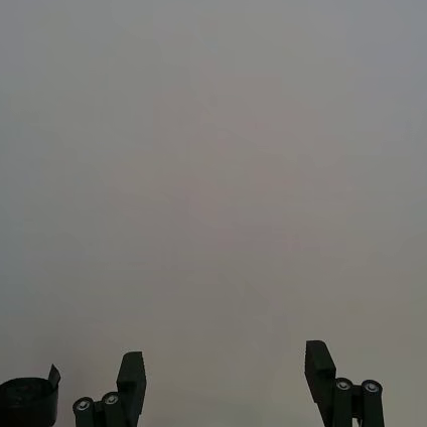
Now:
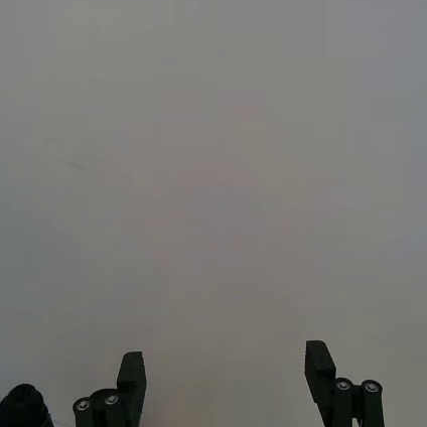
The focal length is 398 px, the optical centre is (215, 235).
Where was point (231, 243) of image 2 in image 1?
[150, 214]
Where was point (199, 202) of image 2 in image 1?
[114, 172]
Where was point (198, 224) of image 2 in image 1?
[114, 195]
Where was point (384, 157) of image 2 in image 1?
[302, 119]
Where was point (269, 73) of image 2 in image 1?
[181, 27]
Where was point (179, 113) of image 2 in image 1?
[86, 72]
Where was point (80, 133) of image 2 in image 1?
out of view
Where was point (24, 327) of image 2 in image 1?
out of view
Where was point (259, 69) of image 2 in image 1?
[170, 24]
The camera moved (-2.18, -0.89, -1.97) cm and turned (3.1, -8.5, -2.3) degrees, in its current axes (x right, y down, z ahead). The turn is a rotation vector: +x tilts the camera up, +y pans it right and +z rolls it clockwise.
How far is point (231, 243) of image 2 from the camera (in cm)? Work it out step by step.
In image 1: (150, 214)
Lens distortion: small
Without the rotation = (150, 214) rotated by (-3.1, 8.5, 2.3) degrees = (210, 234)
Shift in x = 210 − 231 = -21 px
Pixels from centre = 210 − 215 = -5 px
Depth = (focal length × move right − pixels from centre × move ahead) ÷ shift = (398 × (-2.18) − (-5) × (-1.97)) ÷ (-21) = (-867.64 − 9.85) ÷ (-21) = -877.49 ÷ (-21) = 41.8 cm
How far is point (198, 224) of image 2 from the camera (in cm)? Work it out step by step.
In image 1: (114, 195)
Lens distortion: small
Without the rotation = (114, 195) rotated by (-3.1, 8.5, 2.3) degrees = (176, 215)
Shift in x = 176 − 198 = -22 px
Pixels from centre = 176 − 215 = -39 px
Depth = (focal length × move right − pixels from centre × move ahead) ÷ shift = (398 × (-2.18) − (-39) × (-1.97)) ÷ (-22) = (-867.64 − 76.83) ÷ (-22) = -944.47 ÷ (-22) = 42.9 cm
